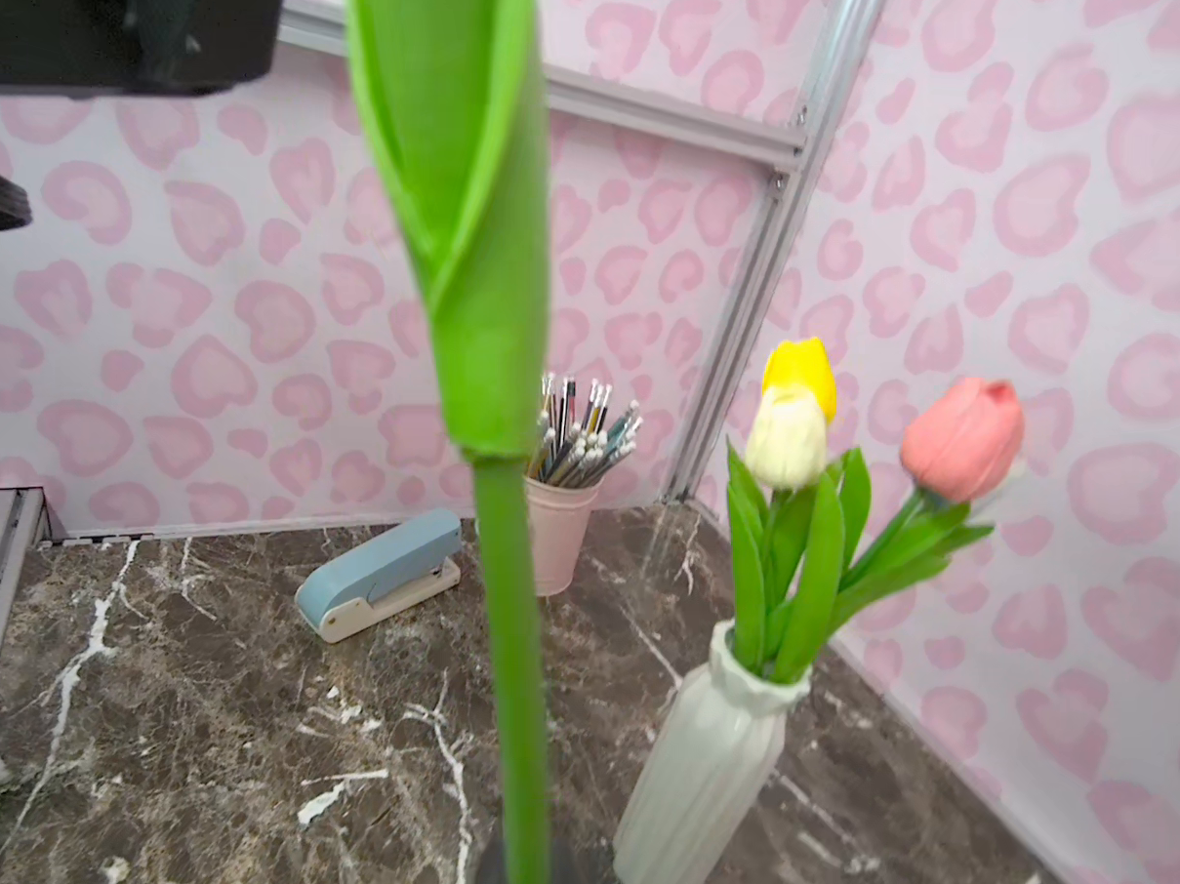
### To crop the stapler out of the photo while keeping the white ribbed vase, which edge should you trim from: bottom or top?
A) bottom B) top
B

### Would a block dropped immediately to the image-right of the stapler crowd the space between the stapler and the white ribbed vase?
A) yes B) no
A

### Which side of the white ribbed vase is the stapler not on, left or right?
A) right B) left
A

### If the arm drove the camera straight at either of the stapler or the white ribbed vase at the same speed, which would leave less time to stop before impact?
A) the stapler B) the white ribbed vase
B

